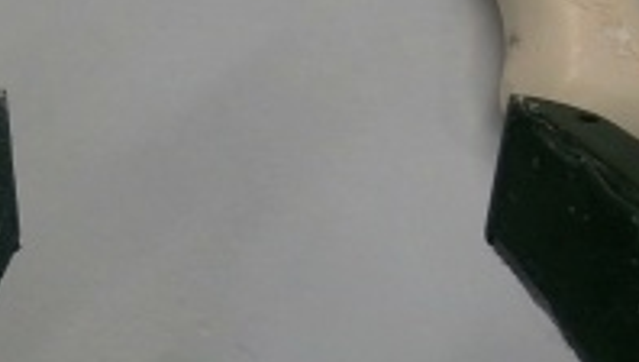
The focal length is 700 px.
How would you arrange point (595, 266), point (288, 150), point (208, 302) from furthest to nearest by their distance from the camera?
point (288, 150) → point (208, 302) → point (595, 266)

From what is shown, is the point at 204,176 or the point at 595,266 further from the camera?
the point at 204,176

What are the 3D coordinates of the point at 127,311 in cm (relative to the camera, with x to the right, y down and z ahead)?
(-5.4, 3.7, 19.3)

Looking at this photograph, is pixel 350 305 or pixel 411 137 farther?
pixel 411 137

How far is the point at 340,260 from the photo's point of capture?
0.690ft

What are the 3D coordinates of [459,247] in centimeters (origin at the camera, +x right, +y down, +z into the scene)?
(4.1, 2.0, 21.9)

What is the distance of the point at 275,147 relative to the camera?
219 mm

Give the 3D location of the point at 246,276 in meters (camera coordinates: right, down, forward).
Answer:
(-0.022, 0.027, 0.203)

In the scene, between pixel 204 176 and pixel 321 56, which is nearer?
pixel 204 176

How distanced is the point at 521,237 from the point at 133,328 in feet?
0.399

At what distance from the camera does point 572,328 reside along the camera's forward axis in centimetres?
9.5

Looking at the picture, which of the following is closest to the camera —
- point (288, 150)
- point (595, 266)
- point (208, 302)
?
point (595, 266)

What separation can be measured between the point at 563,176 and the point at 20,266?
0.498 feet

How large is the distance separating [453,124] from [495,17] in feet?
0.150

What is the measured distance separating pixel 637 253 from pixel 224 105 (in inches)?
6.12

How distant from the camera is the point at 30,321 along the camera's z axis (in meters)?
0.187

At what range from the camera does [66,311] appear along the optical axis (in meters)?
0.189

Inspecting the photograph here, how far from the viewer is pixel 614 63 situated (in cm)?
21.4

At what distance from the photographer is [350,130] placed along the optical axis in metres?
0.226

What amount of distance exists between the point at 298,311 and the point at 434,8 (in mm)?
116

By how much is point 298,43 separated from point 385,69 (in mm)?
30

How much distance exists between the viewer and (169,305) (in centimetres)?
19.6

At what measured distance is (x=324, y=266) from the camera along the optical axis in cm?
20.9
